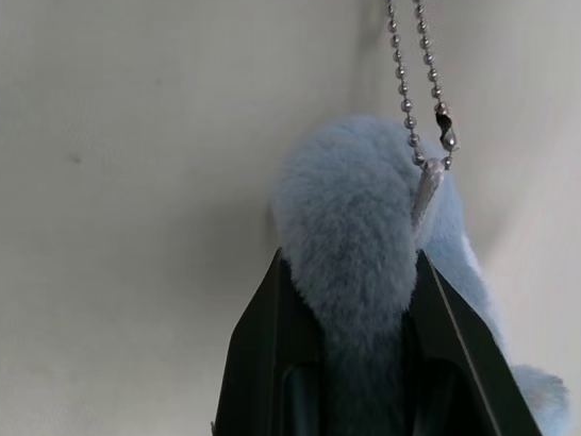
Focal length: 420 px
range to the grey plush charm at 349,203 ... 7.0 centimetres.
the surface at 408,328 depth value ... 6.5 centimetres.
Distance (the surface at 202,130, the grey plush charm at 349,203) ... 3.9 centimetres.
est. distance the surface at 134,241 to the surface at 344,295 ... 5.2 centimetres.
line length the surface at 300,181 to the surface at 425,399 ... 4.0 centimetres.
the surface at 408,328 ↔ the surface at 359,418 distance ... 1.5 centimetres.
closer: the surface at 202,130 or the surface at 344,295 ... The surface at 344,295.
